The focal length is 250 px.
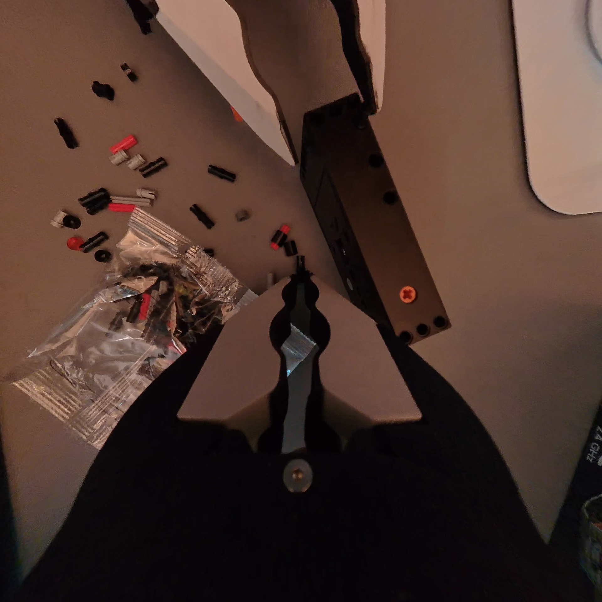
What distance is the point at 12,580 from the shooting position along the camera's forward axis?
0.156 m

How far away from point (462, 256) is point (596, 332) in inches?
4.02

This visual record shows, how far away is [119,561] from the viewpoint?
3.9 cm

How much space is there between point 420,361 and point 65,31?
0.263 metres

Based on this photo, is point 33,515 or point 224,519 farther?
point 33,515

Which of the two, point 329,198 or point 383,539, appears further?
point 329,198

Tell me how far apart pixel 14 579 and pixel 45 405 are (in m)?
0.123

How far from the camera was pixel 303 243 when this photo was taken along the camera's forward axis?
15.9 centimetres

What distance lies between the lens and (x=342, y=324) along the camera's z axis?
95mm

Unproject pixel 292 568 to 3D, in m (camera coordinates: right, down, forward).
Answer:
(-0.001, 0.041, 0.039)

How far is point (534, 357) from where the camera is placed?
0.541 ft

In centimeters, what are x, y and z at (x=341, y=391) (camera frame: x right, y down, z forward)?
(1.1, 2.5, 7.1)

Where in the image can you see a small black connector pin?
(300,263)

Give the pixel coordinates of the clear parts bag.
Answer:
(130, 319)

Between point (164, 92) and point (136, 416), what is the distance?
0.185 meters

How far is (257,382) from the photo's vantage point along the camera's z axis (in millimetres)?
72

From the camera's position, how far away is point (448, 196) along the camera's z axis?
0.161 metres

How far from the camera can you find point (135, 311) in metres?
0.145

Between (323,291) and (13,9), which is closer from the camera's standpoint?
(323,291)
